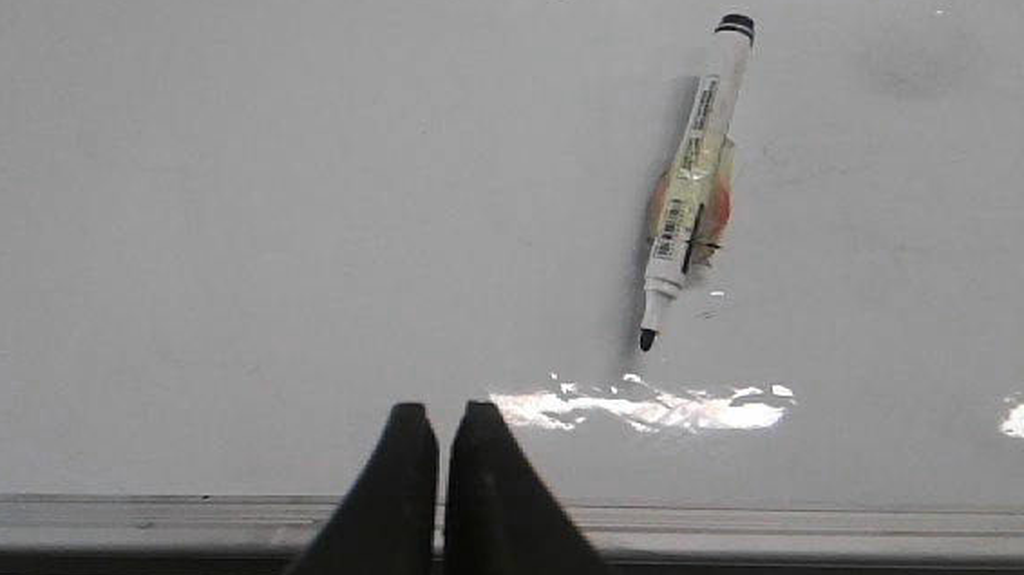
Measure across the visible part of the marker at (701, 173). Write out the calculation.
Actual size ≈ 12.6 cm
Endpoints: (660, 330), (743, 17)
Size in pixels = √((743 − 660)² + (330 − 17)²) = 324 px
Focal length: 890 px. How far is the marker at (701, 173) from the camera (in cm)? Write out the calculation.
Distance from the camera = focal length × actual size / size in pixels = 890 × 12.6 / 324 = 34.6 cm
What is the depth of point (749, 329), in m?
0.342
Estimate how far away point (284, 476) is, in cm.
32.4
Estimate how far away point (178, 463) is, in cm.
32.4
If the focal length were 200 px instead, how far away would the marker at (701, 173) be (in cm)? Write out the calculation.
Distance from the camera = focal length × actual size / size in pixels = 200 × 12.6 / 324 = 7.8 cm
